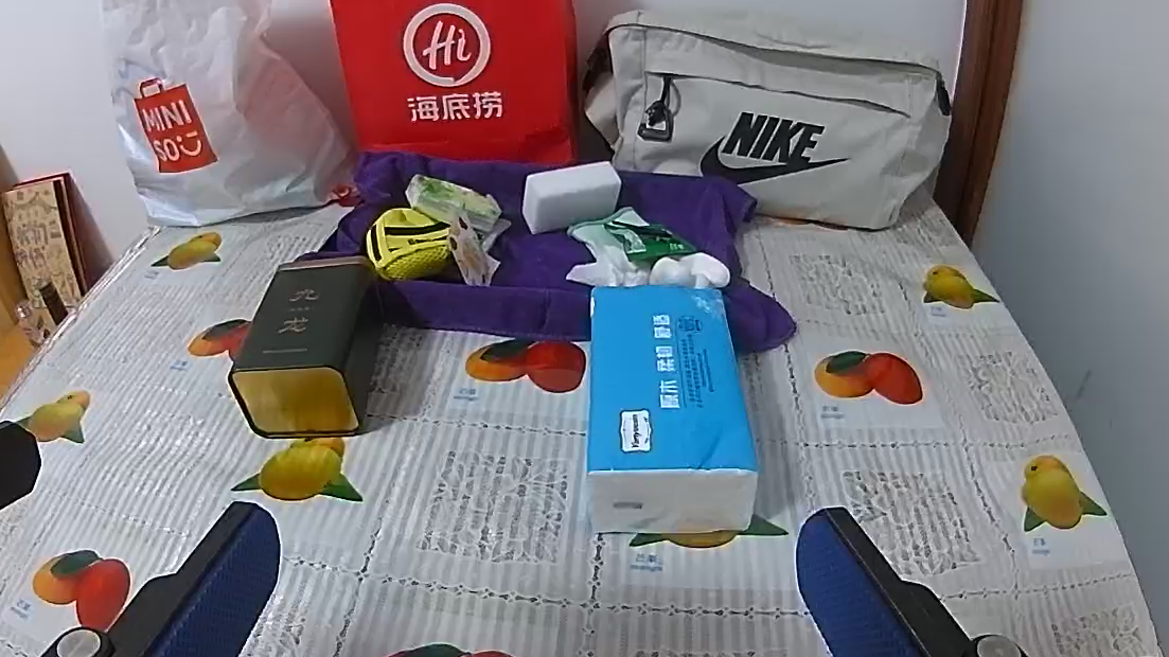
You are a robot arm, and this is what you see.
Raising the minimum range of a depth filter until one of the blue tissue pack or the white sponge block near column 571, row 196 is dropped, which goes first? the blue tissue pack
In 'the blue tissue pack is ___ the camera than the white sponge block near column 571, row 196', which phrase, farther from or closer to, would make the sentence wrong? farther from
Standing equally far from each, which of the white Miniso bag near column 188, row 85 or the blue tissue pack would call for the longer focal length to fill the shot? the blue tissue pack
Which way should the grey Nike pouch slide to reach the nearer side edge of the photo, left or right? right
